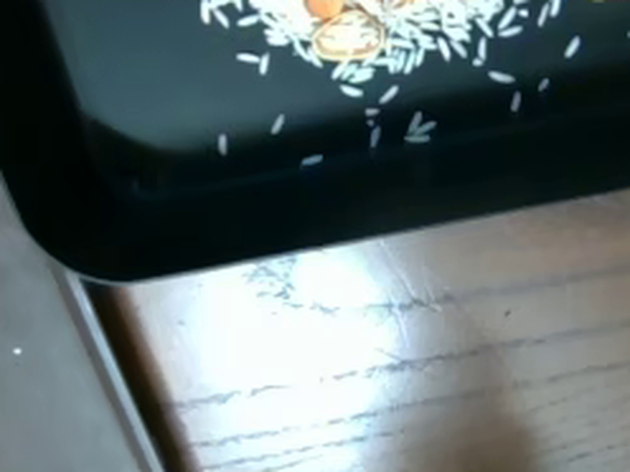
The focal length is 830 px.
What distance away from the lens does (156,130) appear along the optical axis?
0.808 feet

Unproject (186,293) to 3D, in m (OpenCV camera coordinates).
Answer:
(-0.041, 0.019, 0.270)

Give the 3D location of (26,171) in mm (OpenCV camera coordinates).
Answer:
(-76, -17, 225)

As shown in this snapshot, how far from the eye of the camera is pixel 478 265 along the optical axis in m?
0.261

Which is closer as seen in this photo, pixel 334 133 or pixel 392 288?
pixel 334 133

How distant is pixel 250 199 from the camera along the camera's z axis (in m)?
0.245

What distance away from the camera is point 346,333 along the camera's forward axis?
0.896 feet

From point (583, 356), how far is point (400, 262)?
0.072 meters

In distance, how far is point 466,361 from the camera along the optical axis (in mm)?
275

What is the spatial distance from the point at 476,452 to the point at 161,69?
16.9cm

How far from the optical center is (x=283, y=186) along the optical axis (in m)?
0.247

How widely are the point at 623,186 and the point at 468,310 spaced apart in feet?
0.259

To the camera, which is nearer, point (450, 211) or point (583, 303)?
point (450, 211)

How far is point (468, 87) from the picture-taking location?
0.236 metres

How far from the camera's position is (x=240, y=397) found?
28.6 cm

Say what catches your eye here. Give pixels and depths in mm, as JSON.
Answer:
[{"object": "black tray", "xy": [567, 120], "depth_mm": 236}, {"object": "table", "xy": [618, 399], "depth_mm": 278}]

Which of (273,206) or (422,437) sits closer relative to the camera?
(273,206)

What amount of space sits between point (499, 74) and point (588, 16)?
28mm
